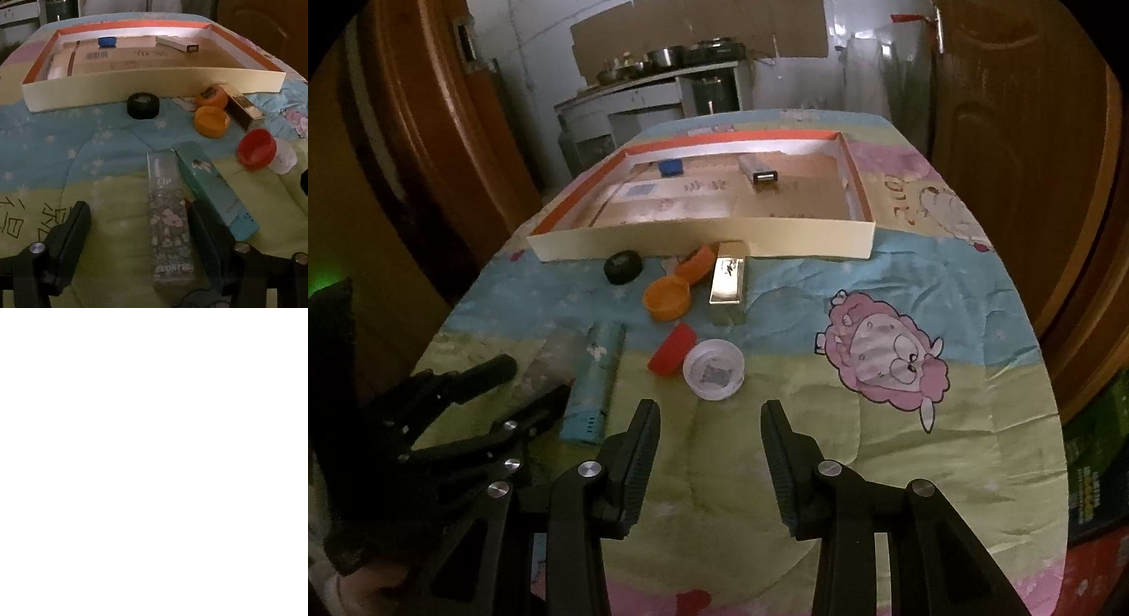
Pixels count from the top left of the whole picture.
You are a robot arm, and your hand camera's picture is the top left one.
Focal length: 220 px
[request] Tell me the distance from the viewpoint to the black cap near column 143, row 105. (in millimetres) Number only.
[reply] 185
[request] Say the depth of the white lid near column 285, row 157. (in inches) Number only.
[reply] 5.7
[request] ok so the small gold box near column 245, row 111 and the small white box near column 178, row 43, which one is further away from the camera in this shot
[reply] small white box
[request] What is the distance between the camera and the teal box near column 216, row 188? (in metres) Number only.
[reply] 0.125
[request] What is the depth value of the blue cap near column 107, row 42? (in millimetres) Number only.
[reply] 307
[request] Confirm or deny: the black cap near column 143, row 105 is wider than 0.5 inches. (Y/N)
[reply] Y.
